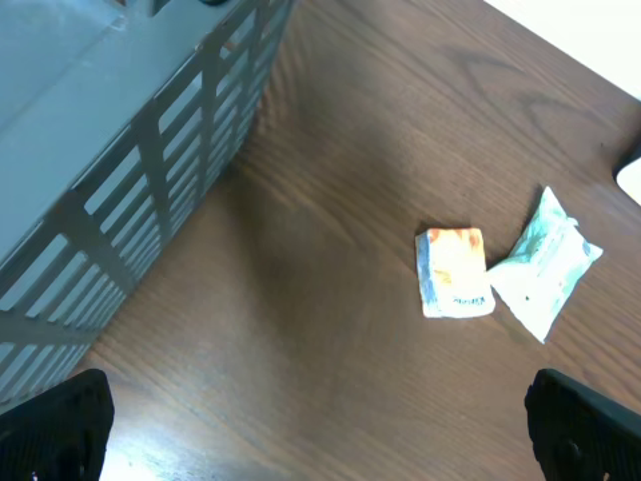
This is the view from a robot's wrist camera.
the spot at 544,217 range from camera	400 mm.
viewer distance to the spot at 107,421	95 mm.
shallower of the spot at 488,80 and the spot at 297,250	The spot at 297,250.
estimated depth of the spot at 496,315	392 mm.
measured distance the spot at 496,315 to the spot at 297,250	190 mm.
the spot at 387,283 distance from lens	378 mm.
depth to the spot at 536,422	91 mm.
